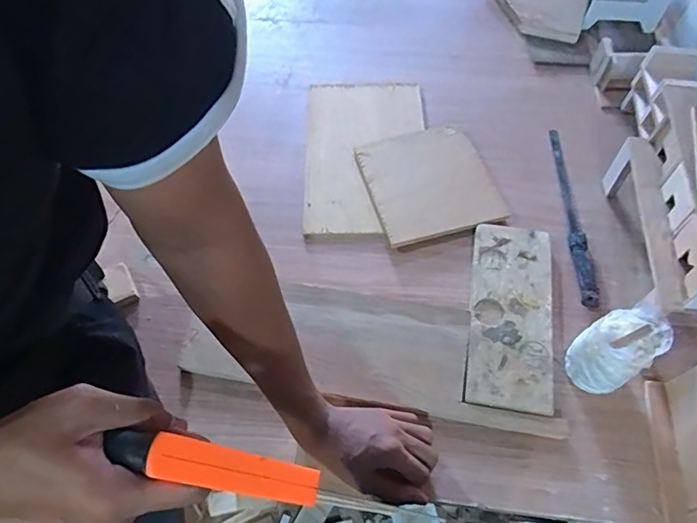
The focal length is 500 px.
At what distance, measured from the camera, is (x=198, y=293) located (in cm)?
35.7

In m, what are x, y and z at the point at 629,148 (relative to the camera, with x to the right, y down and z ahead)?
(0.362, -0.144, 0.668)

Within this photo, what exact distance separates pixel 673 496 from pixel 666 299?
198 millimetres

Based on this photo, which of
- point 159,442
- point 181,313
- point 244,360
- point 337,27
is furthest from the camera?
point 337,27

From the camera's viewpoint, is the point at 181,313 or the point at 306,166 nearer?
the point at 181,313

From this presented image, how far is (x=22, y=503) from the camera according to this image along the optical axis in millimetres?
245

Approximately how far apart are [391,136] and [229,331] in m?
0.475

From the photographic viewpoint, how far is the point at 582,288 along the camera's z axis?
0.618 m

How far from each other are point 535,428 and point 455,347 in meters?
0.119

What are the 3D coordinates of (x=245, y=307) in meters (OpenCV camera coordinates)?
(-0.075, 0.034, 0.361)

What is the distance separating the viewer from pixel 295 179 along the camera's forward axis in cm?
73.6

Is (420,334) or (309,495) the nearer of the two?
(309,495)

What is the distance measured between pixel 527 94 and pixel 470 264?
1.146 feet

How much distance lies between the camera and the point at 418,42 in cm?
90.3

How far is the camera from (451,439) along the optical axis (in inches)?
21.35

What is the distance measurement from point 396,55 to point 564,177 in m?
0.364

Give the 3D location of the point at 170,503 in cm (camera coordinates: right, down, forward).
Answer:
(-9.5, 12.9, 25.8)

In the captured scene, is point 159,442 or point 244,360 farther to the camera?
point 244,360

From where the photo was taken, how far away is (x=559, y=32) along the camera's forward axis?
2.850 feet

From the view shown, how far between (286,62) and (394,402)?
1.982 ft

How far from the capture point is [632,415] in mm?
550

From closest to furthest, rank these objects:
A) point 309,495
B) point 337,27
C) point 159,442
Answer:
1. point 159,442
2. point 309,495
3. point 337,27

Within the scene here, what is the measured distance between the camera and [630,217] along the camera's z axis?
2.252 ft
